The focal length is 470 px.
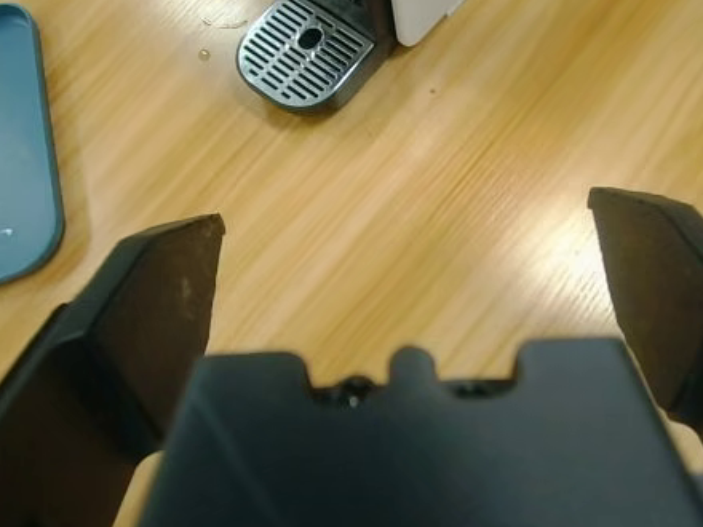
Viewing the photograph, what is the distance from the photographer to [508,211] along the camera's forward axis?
1.005 feet

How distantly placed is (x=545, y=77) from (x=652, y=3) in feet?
0.33

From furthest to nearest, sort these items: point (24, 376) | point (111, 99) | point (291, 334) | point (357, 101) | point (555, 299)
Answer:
point (111, 99)
point (357, 101)
point (291, 334)
point (555, 299)
point (24, 376)

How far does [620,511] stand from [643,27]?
0.39 m

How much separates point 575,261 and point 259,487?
288 millimetres

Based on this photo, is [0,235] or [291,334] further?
[0,235]

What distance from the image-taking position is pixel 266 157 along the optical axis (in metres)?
0.35

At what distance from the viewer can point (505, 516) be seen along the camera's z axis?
43 millimetres

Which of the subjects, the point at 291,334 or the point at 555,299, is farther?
the point at 291,334

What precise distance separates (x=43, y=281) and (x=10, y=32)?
222 millimetres

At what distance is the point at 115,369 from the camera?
84mm

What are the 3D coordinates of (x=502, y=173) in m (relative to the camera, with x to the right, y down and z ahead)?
(0.103, -0.062, 0.313)

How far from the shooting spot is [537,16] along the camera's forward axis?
1.099 ft

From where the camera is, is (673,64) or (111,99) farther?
(111,99)

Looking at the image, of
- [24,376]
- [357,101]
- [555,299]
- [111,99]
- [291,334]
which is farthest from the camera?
[111,99]

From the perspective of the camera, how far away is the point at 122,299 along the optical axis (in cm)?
8.7

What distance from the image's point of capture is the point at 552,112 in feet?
1.04

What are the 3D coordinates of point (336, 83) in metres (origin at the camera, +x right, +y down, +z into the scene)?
(-0.010, -0.122, 0.321)

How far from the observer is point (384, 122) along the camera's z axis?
1.106 ft

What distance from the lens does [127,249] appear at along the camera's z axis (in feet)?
0.32

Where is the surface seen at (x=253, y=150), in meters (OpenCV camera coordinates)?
(-0.070, -0.082, 0.350)

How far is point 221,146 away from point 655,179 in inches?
11.92

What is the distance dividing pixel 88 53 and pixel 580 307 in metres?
0.42
